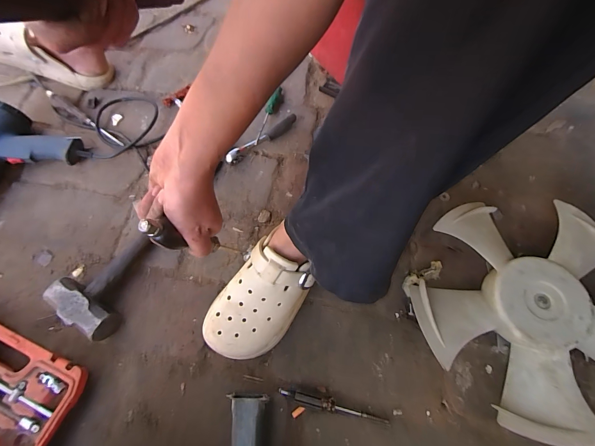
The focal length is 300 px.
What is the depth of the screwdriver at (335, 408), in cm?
39.9
